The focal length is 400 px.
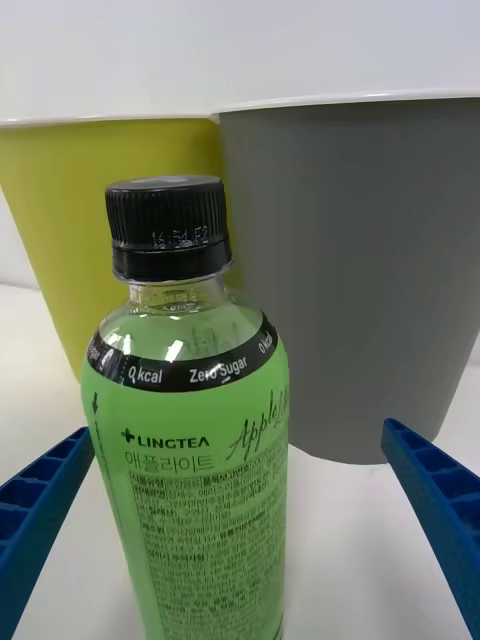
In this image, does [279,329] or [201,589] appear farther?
[279,329]

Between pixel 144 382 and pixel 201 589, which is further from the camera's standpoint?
pixel 201 589

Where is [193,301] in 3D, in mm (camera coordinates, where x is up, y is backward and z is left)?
(5, -99, 11)

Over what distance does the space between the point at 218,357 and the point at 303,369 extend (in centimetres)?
16.5

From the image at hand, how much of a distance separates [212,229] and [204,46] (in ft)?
1.184

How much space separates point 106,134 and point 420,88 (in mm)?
250

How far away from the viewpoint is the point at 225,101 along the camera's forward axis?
37.8cm

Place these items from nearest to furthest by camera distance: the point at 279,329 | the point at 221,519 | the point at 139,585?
the point at 221,519 → the point at 139,585 → the point at 279,329

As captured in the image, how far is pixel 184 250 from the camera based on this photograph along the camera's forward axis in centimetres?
9.1

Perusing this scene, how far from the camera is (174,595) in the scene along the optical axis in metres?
0.126

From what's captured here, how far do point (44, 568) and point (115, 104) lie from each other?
43.2cm

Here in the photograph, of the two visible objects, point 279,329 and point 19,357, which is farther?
point 19,357

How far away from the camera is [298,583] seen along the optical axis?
0.683 ft

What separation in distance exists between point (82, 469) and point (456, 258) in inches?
7.76

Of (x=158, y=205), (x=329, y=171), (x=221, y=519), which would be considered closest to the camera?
(x=158, y=205)

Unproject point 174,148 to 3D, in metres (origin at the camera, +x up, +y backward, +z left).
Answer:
(0.121, -0.272, 0.043)

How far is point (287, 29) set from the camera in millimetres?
332

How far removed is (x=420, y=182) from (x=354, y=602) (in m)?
0.209

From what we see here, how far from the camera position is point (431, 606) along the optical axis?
19.6cm

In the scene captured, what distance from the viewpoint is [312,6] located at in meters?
0.318

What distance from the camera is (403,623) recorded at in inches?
7.47

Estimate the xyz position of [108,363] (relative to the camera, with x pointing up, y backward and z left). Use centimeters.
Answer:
(-1.0, -10.0, 3.3)

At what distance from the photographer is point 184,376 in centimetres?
9.5
